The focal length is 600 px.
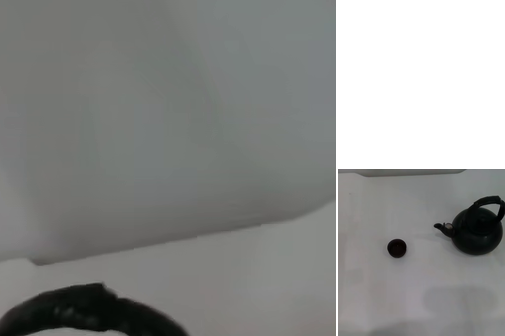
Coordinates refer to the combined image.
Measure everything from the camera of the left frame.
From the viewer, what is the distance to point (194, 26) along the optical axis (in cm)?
48.4

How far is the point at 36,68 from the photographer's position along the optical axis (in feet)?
1.862

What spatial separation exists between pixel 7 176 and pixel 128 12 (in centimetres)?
26.3

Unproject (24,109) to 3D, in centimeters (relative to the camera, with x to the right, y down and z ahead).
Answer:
(-14.2, -5.8, 60.5)

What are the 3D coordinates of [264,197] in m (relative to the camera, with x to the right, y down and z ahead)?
(0.091, 0.028, 0.563)

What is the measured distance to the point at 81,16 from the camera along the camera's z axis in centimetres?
51.7

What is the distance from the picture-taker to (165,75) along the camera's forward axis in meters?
0.522

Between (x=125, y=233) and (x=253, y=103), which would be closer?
(x=253, y=103)

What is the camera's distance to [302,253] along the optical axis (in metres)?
0.486

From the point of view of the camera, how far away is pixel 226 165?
556mm

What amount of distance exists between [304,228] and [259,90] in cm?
12.5

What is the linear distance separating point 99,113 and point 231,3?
0.177 meters

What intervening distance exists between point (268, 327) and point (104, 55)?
269mm

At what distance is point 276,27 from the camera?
0.461 m

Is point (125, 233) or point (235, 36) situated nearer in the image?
point (235, 36)

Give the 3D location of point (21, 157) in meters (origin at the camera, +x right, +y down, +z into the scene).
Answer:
(-0.154, -0.012, 0.647)

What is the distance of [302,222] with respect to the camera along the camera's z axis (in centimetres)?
52.3

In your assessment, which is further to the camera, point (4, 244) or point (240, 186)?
point (4, 244)

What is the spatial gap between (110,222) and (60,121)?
0.128 meters

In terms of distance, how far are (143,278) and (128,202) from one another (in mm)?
94

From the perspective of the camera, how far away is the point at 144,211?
62.9cm
